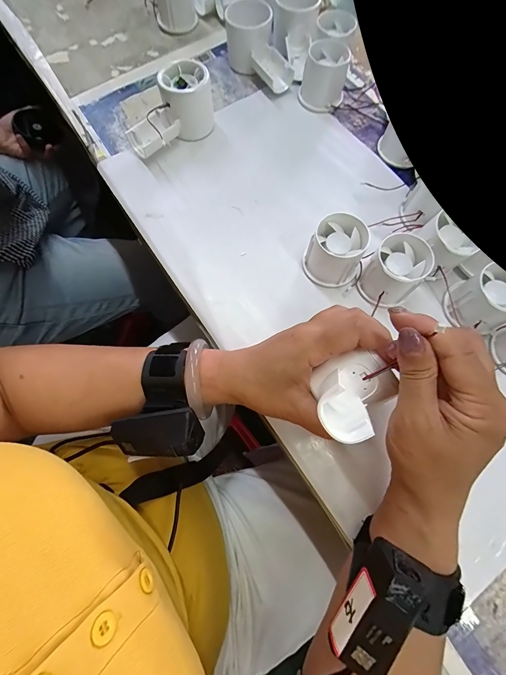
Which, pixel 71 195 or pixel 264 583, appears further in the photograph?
pixel 71 195

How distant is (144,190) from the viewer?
35.8 centimetres

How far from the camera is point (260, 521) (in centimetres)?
37.5

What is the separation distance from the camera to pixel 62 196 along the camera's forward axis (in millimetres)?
692

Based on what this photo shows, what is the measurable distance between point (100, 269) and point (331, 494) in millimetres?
536

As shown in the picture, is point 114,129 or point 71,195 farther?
point 71,195

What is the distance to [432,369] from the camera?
0.593 ft

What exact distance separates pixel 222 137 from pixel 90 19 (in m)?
0.329

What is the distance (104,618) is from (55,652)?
0.075 feet

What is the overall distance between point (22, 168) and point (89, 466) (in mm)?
660

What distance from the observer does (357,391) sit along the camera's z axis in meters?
0.224

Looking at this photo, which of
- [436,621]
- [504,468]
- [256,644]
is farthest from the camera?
[256,644]

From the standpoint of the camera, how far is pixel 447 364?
174 millimetres

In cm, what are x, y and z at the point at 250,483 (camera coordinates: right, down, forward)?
(-0.4, 20.0, 41.9)

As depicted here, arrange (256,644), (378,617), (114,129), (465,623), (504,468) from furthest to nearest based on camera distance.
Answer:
1. (114,129)
2. (256,644)
3. (504,468)
4. (465,623)
5. (378,617)

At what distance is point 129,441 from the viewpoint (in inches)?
9.49

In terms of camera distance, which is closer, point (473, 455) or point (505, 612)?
point (473, 455)

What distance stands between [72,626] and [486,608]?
0.950ft

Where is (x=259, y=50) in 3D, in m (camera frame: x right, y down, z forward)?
(0.008, -0.375, 0.398)

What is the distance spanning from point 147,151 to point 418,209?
0.313m

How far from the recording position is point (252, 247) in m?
0.337

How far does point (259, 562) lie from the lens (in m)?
0.347

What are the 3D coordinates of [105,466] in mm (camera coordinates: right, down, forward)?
(-152, 132, 314)
